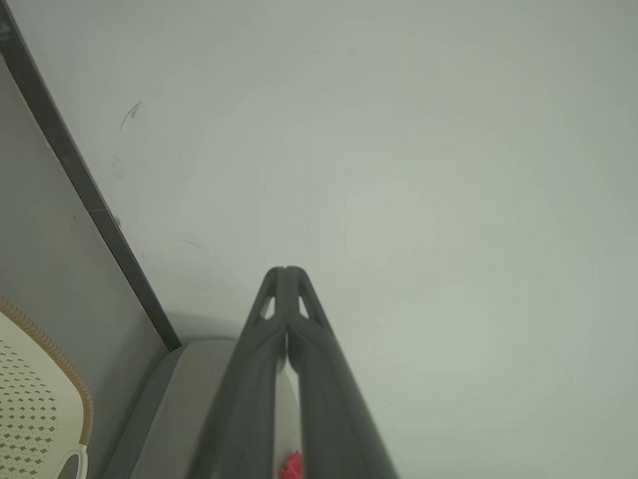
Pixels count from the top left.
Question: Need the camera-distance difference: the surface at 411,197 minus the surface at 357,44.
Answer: 12.8 cm

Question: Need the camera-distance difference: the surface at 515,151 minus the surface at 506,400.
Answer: -37.4 cm

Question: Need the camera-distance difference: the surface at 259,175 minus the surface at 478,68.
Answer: 10.0 cm

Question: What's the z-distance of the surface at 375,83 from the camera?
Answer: 46.3 cm

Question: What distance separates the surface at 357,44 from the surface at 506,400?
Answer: 92.5 cm

